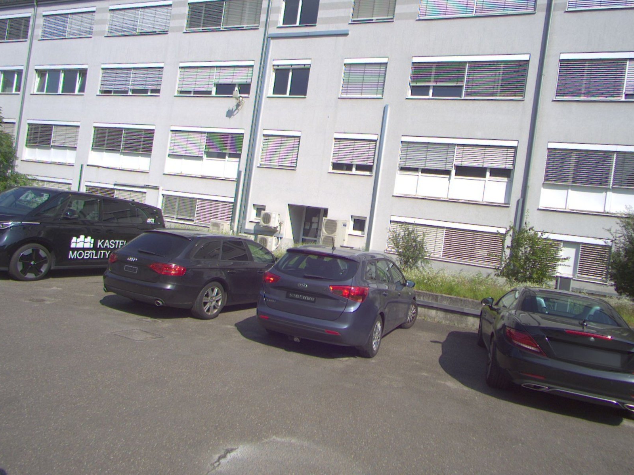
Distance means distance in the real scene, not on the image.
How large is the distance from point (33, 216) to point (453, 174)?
12.7 m

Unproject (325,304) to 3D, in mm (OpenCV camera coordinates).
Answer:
(116, 850, 5093)

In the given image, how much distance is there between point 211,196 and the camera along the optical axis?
18.7 meters

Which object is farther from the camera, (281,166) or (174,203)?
(174,203)

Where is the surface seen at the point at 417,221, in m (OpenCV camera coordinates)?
(3.90, -0.58, 14.93)

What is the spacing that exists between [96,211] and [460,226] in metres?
11.6

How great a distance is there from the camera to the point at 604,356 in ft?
13.2

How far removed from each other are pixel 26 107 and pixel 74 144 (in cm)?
448

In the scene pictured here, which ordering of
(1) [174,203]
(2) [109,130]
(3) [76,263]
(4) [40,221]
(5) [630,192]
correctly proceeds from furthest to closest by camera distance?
(2) [109,130] → (1) [174,203] → (5) [630,192] → (3) [76,263] → (4) [40,221]

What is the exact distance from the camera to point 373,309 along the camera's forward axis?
17.2 feet

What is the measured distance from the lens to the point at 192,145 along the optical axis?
19.4m

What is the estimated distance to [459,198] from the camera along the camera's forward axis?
14.5 m

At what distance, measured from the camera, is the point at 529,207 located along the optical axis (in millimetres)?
13418

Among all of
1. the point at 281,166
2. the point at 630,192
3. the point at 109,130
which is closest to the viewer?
the point at 630,192

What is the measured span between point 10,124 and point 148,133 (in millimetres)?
8117

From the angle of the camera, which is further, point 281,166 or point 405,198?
point 281,166

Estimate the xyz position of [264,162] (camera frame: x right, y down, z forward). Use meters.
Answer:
(-2.33, -3.24, 17.83)

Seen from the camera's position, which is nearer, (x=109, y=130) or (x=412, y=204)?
(x=412, y=204)

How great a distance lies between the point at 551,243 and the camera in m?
11.3

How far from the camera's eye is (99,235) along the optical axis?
30.8 ft

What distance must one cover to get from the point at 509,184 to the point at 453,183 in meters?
1.99

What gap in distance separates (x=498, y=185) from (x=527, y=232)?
3333 millimetres

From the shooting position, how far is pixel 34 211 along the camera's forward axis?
26.8ft
